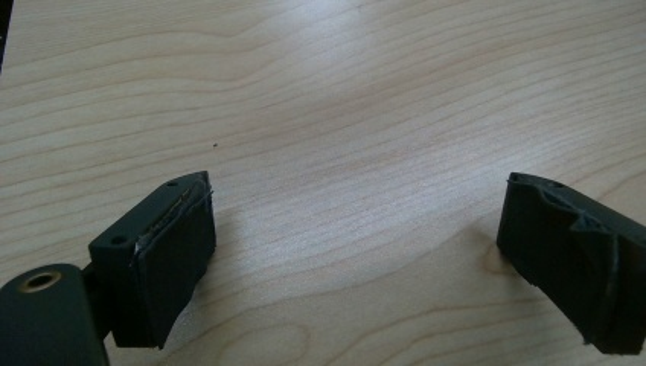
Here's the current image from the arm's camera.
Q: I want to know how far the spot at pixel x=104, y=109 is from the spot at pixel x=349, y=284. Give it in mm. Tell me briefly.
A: Somewhere around 129 millimetres.
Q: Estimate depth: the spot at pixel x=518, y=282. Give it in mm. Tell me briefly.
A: About 115 millimetres from the camera.
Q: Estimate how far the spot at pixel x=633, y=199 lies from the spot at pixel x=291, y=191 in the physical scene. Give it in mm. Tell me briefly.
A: Approximately 131 millimetres.
